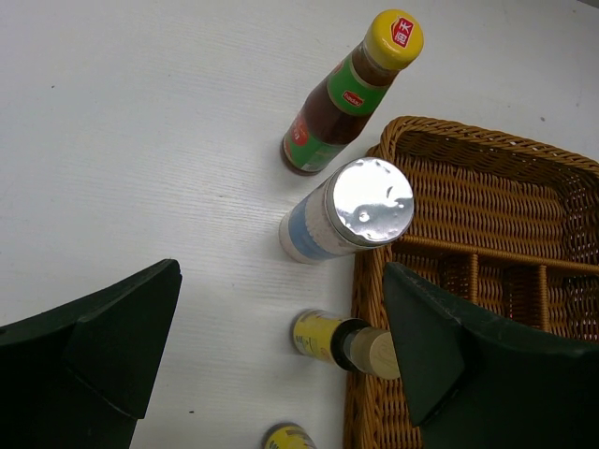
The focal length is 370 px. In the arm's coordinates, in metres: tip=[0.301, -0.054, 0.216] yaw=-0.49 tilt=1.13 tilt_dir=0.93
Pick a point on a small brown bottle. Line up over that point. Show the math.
Small brown bottle: pixel (323, 337)
Going straight down, the gripper lands at: (223, 292)
Gap right in the image ≈ 0.064 m
Gap up in the image ≈ -0.036 m
Image right, in the arm's axes = (cos(yaw), sin(yaw)) = (cos(-0.49), sin(-0.49)) = (0.882, -0.471)
Image up, in the arm's axes = (-sin(yaw), cos(yaw)) = (0.471, 0.882)
Move = gap right · image right + gap up · image up = 0.064 · (0.882, -0.471) + (-0.036) · (0.471, 0.882) = (0.039, -0.062) m
Goal = tip + move = (0.301, -0.054) + (0.039, -0.062) = (0.340, -0.116) m
Length of the move = √(0.039² + (-0.062)²) = 0.073 m
Lined up before moving (within 0.02 m)? 0.073 ≥ 0.02, so no
